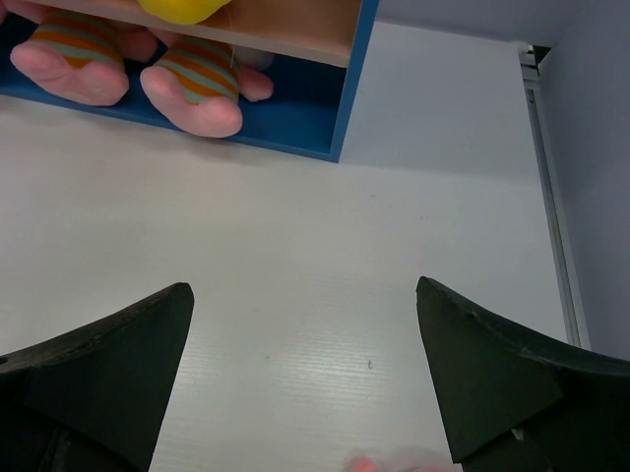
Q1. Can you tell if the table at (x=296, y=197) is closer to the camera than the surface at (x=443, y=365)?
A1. No.

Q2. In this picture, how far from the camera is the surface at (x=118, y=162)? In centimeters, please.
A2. Roughly 40.3 centimeters.

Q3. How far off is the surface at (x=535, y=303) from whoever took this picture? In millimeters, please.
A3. Roughly 384 millimeters.

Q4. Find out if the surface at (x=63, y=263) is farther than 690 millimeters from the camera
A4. No.

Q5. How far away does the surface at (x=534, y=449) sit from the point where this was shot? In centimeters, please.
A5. Roughly 6.9 centimeters.

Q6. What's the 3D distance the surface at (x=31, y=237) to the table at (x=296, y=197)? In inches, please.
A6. Roughly 10.0 inches.

